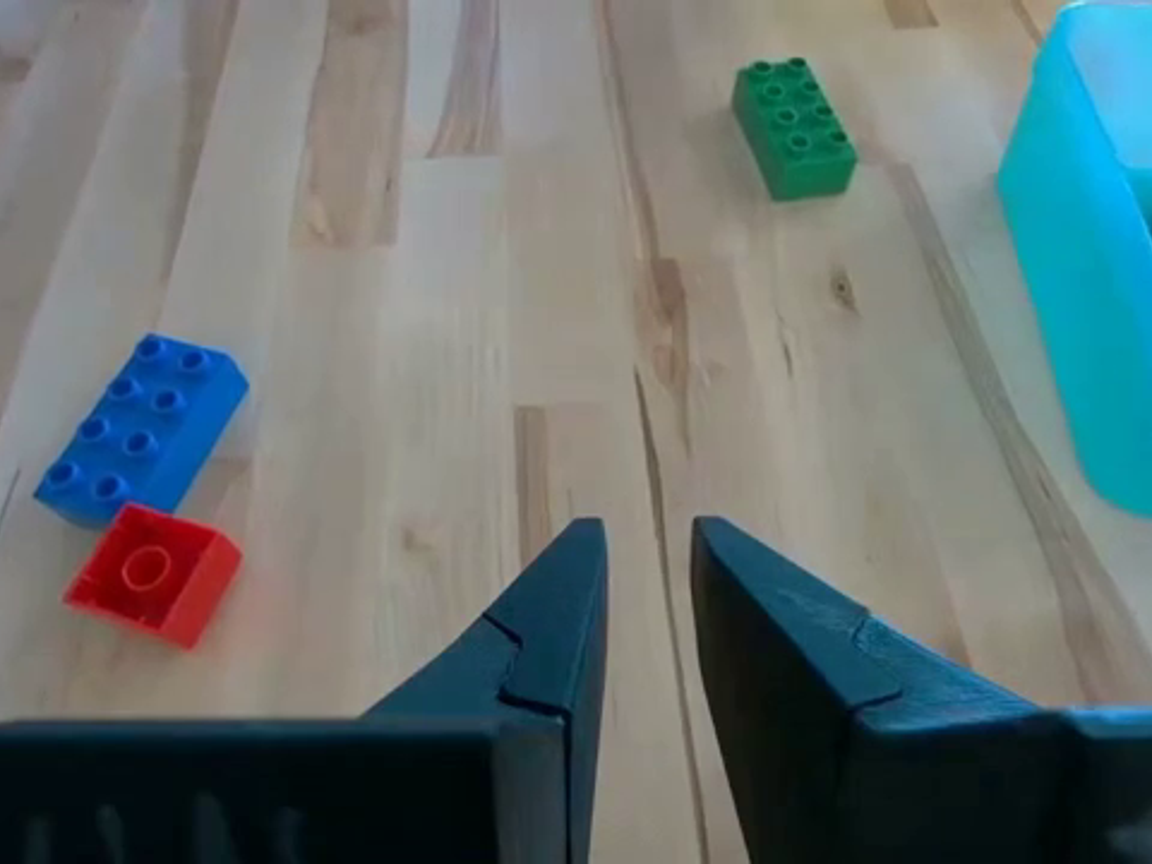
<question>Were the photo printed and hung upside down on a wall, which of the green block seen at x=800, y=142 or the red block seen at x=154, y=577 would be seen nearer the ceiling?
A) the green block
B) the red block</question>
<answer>B) the red block</answer>
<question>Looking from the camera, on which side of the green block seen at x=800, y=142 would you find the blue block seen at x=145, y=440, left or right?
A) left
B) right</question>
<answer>A) left</answer>
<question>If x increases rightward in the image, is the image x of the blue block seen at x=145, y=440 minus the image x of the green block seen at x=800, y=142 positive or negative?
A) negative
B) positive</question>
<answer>A) negative</answer>
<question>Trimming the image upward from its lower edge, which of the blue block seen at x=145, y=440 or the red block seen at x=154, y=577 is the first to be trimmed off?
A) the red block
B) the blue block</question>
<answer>A) the red block</answer>
